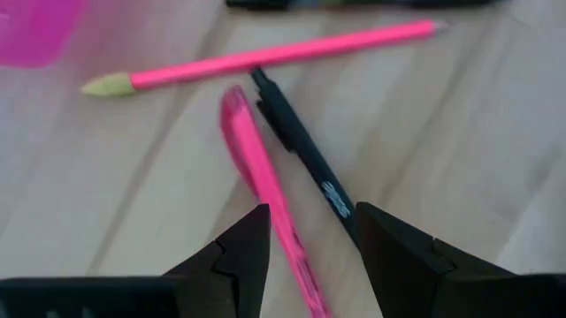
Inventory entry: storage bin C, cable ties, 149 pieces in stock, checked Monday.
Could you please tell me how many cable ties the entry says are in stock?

149 pieces

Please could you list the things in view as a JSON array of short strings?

["pink stick with a pale yellow-green end", "pink pen with a clip", "black pen with a clip", "blurry dark object at the top", "blurry pink object in the top left corner", "black gripper fingers", "pale wood-like surface"]

Tell me how far into the scene point (178, 160) sits, measured from the camera. In m, please.

about 0.145 m

How far from the camera would you say the pink pen at (264, 185) is? In m, please.

about 0.141 m

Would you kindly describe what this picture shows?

The picture shows a close-up view of pink and black writing tools on a pale, wood-like surface, with two dark gripper fingers at the bottom edge.

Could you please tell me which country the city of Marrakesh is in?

Marrakesh is in Morocco.

distance from camera to point (200, 136)? In m, please.

about 0.143 m

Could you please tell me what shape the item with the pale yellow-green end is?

It is long, thin and straight, like a stick.

